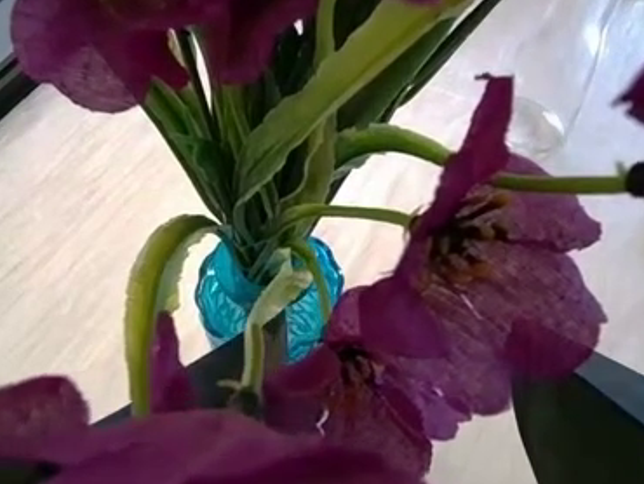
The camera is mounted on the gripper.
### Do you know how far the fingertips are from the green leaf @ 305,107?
approx 4.8 cm

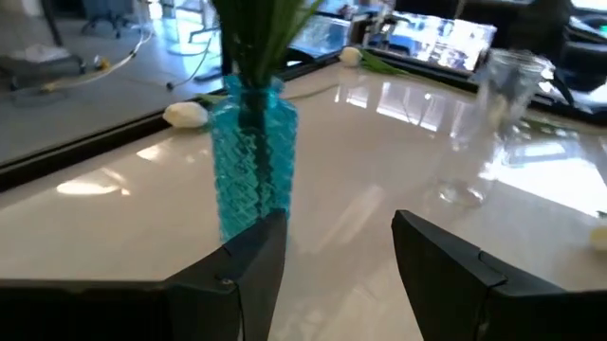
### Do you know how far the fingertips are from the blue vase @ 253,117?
approx 6.4 cm

